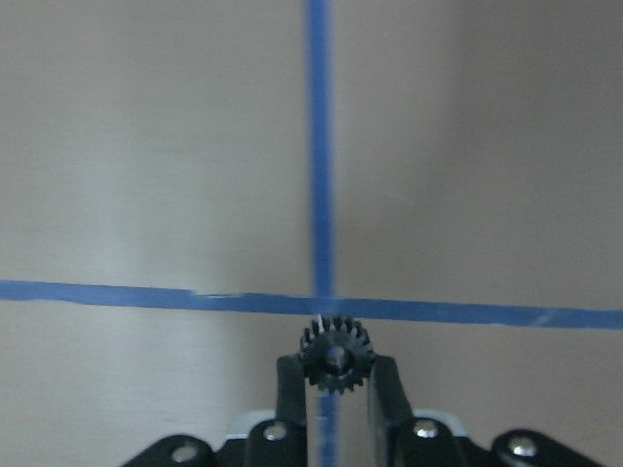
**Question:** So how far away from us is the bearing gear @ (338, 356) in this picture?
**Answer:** About 16.1 centimetres.

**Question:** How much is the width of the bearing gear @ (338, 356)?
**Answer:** About 2.3 centimetres.

